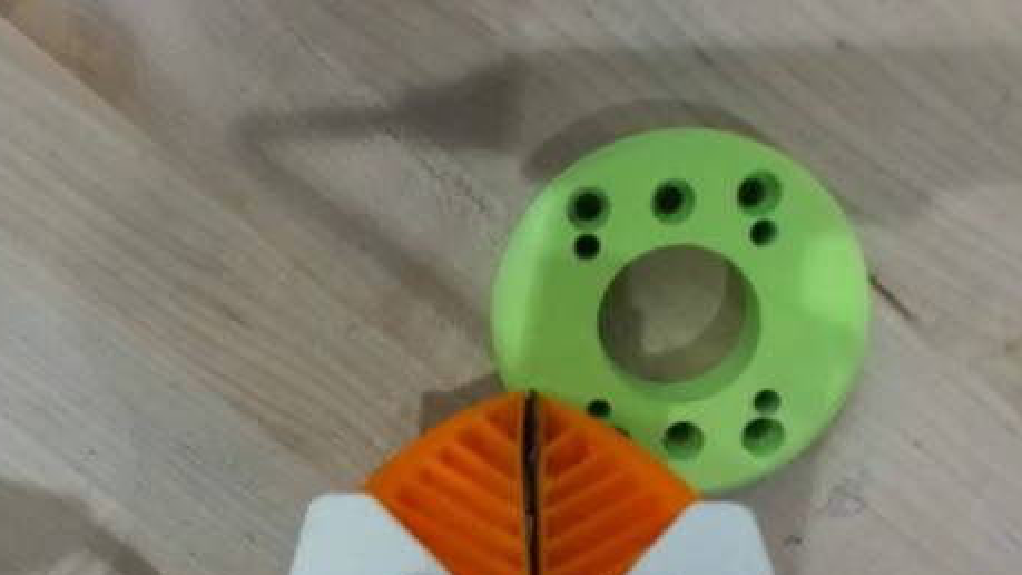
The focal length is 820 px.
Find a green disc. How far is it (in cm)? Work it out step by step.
Position in the image: (726, 422)
Opposite edges: (531, 209), (851, 381)
Apparent span = sqrt((851 - 531)**2 + (381 - 209)**2) = 363 px
Real span ~ 8.6 cm
Distance from the camera = focal length * real span / apparent span = 820 * 8.6 / 363 = 19.4 cm
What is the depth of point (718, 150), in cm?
18.2
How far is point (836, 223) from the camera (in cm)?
18.5
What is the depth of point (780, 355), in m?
0.193
